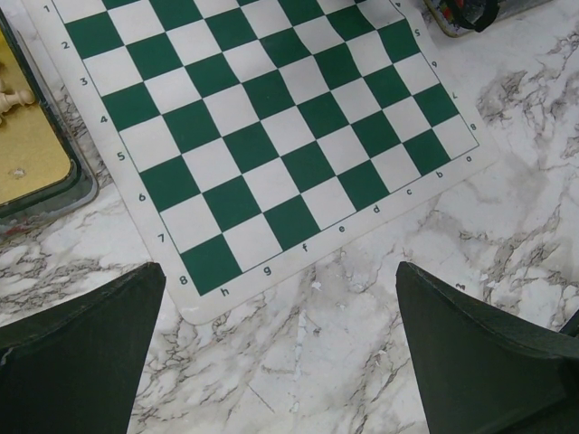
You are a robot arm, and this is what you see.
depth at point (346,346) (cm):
31.6
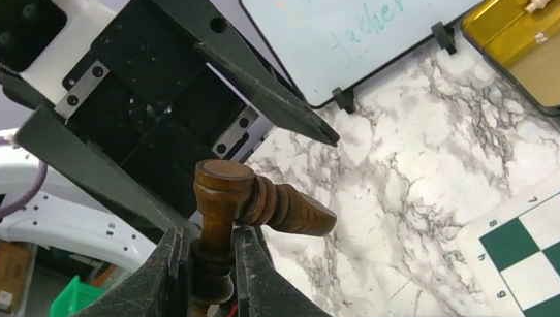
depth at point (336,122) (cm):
66.9
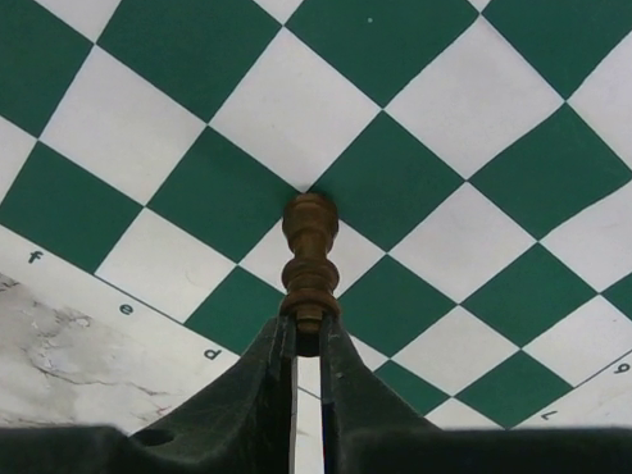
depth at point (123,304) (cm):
20.8
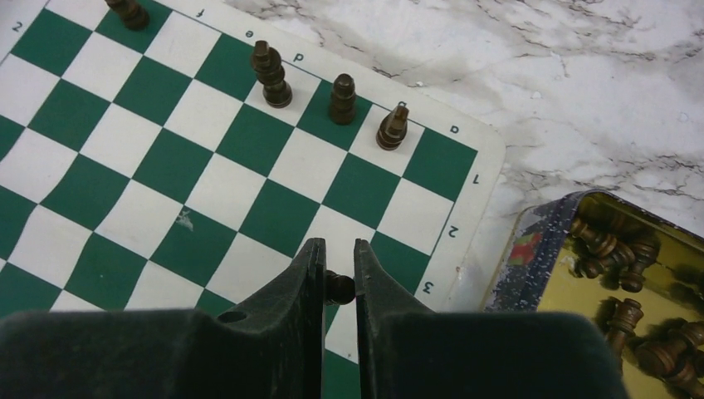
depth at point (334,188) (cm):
22.3
